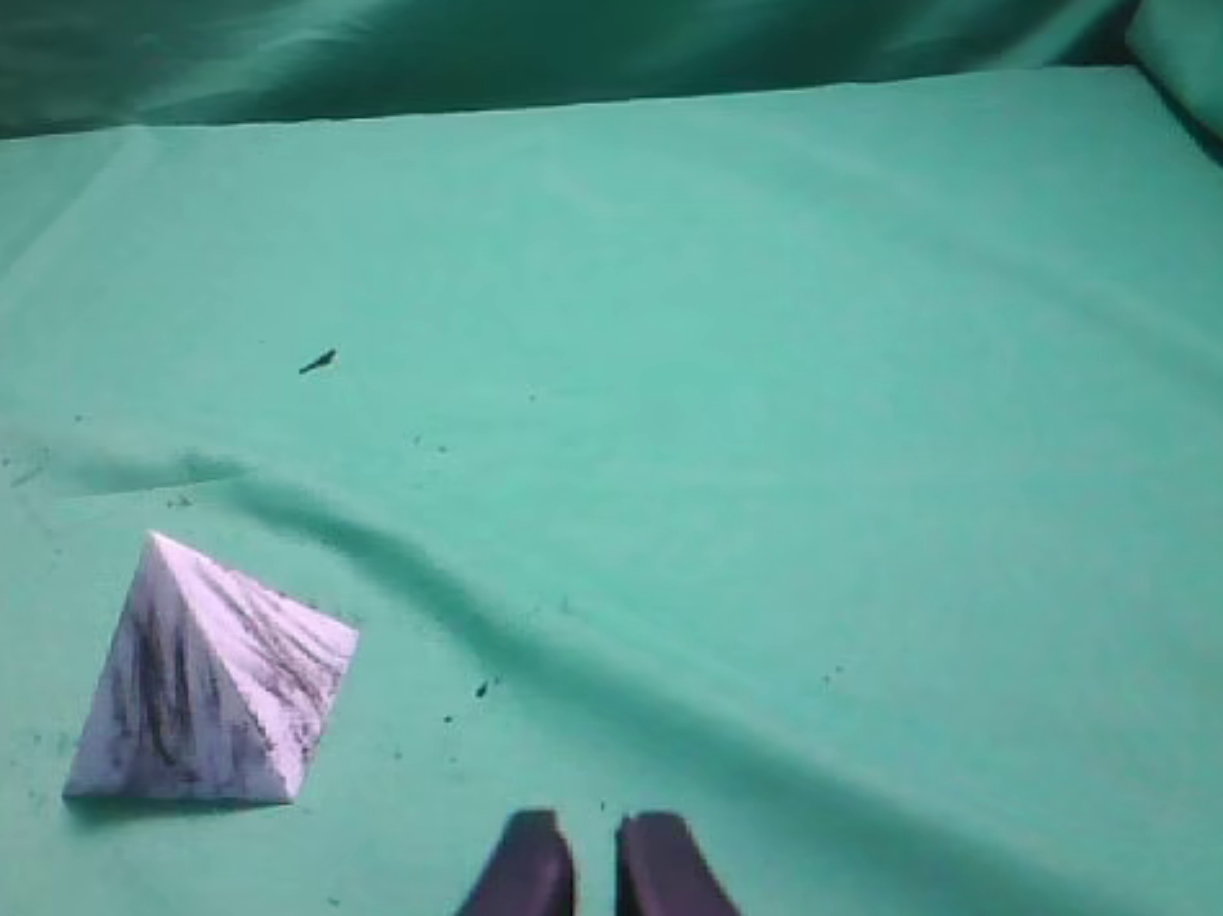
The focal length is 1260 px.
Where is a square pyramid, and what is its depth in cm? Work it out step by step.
Position in the image: (223, 672)
Opposite edges: (175, 799), (255, 581)
Size in pixels = √((255 − 175)² + (799 − 581)²) = 232 px
Physical size ≈ 5.5 cm
Distance from the camera = focal length × physical size ÷ size in pixels = 1260 × 5.5 ÷ 232 = 29.9 cm
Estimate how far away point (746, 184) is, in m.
0.537
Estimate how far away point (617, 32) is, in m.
0.589
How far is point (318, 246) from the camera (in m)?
0.515
